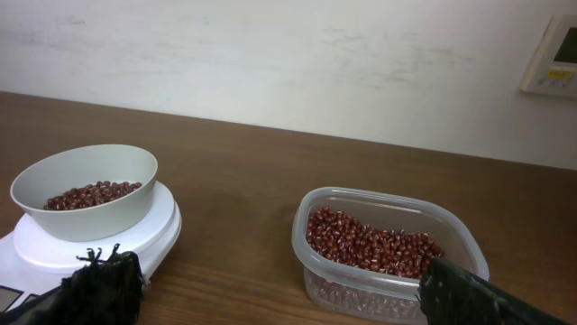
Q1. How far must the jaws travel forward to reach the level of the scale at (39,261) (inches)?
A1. 4.7

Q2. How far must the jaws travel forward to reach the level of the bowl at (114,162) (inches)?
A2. 9.1

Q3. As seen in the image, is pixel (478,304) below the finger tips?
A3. yes

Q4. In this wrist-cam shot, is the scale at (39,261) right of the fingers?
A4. no

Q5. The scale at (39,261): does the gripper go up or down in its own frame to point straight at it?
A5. down

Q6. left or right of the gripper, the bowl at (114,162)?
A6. left

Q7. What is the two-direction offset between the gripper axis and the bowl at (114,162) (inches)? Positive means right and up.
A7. [-7.8, -2.7]

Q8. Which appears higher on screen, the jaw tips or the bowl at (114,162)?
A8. the bowl at (114,162)

